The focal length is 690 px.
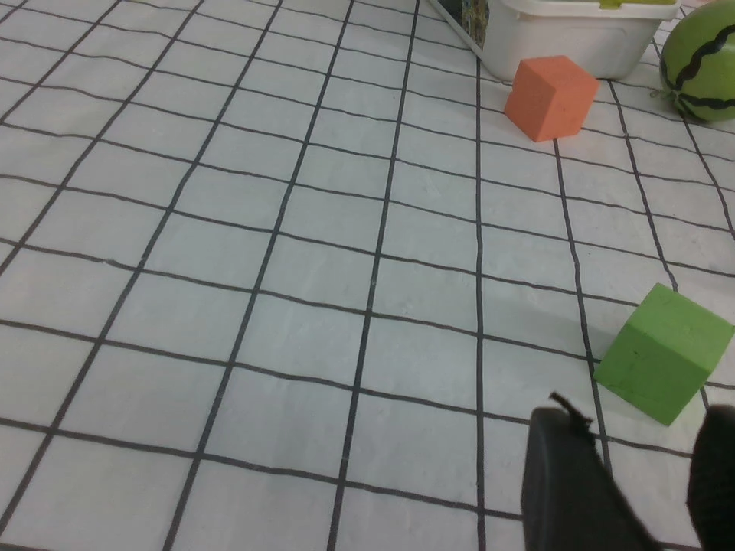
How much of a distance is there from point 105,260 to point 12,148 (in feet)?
0.301

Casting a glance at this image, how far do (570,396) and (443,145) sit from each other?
0.182 m

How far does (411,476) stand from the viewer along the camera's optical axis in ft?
0.785

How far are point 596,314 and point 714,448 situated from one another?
214 mm

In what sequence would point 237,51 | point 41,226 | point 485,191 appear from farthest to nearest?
point 237,51 → point 485,191 → point 41,226

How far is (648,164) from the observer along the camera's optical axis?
43.3 cm

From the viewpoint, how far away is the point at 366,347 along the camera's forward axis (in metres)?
0.278

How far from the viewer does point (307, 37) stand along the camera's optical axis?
0.481 m

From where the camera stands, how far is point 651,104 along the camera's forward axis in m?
0.501

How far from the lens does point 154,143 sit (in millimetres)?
357

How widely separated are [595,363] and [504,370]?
0.142ft

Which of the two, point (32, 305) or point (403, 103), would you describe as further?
point (403, 103)

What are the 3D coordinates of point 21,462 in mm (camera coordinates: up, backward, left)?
(-59, -217, 108)

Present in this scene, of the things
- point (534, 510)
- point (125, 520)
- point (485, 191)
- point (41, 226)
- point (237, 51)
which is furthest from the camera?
point (237, 51)

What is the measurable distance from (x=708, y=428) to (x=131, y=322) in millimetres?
213

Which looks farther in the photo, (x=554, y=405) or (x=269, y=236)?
(x=269, y=236)

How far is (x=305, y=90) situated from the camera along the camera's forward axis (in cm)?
42.4

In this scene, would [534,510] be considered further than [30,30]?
No

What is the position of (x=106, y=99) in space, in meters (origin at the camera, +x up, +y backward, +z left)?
(0.096, -0.379, 0.142)

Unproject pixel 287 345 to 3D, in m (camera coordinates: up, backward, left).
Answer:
(-0.028, -0.271, 0.031)

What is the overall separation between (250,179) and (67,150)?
0.088 meters

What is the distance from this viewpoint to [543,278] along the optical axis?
0.331 m

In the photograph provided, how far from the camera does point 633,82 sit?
52.2 cm
